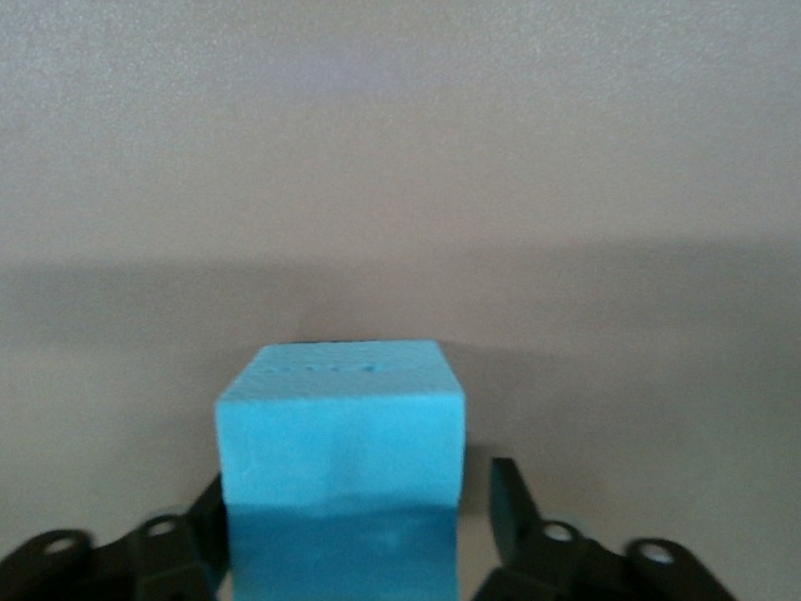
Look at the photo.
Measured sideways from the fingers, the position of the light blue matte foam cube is 0.5 centimeters to the left.
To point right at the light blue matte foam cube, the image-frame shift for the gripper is up.
